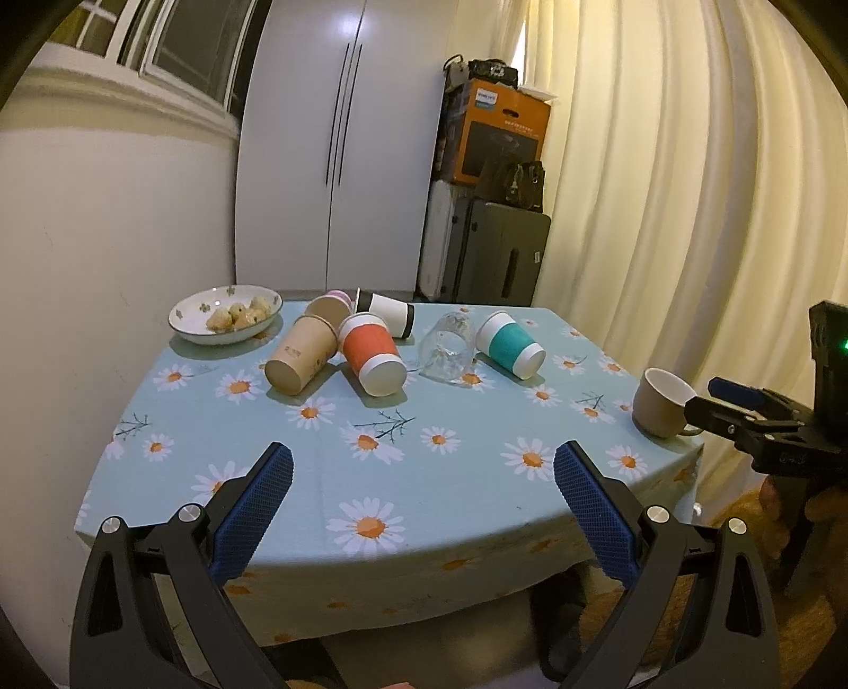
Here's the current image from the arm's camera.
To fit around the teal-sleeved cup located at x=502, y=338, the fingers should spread 6 cm.
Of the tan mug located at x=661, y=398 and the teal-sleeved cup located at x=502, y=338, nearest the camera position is the tan mug.
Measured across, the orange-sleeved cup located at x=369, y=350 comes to 6 cm.
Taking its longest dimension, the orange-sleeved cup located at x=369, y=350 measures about 11 cm.
